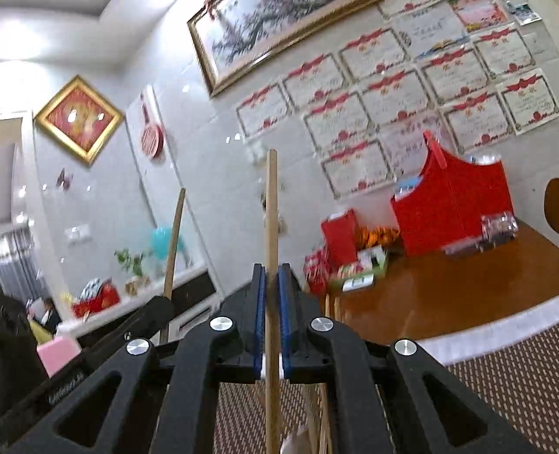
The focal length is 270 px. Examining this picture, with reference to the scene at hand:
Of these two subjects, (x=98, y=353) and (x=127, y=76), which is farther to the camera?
(x=127, y=76)

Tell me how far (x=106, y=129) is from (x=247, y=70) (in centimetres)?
106.2

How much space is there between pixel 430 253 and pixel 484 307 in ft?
1.298

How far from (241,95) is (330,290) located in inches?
37.63

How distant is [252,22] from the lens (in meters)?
1.021

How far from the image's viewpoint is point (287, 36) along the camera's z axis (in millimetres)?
970

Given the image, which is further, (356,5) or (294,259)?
(294,259)

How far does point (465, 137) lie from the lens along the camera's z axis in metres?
0.784

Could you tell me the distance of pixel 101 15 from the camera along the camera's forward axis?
39.84 inches

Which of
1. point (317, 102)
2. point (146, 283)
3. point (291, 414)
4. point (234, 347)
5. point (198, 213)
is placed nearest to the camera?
point (234, 347)

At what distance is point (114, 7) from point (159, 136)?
965mm

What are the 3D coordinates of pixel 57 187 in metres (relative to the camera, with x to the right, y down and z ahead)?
(-1.232, -0.191, 1.112)

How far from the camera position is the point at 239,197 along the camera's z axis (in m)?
1.325

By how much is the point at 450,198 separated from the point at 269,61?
94.7 cm

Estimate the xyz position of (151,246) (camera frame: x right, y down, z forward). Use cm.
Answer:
(-75.0, 12.8, 146.3)

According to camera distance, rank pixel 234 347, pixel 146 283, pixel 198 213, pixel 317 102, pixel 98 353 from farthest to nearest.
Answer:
pixel 198 213 → pixel 146 283 → pixel 317 102 → pixel 98 353 → pixel 234 347

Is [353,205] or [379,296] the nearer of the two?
[379,296]

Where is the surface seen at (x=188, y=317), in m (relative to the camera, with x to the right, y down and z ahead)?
(-0.474, 0.485, 1.310)

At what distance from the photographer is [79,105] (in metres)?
1.265

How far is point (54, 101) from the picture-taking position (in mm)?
1110

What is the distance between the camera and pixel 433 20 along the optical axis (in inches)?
27.03

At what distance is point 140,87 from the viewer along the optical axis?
4.928ft

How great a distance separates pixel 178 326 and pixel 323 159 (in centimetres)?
106.6
